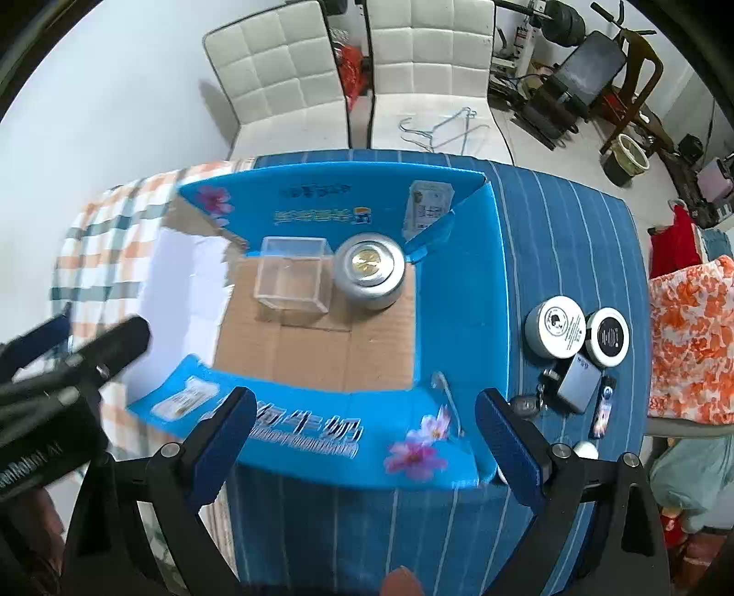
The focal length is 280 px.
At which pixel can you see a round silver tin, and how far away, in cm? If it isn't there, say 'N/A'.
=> <369, 270>, 25.7 cm
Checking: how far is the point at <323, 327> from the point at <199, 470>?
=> 24.9 cm.
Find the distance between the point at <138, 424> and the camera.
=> 31.2 cm.
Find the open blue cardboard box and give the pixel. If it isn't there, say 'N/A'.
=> <458, 293>
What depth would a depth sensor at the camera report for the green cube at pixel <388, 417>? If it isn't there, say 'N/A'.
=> N/A
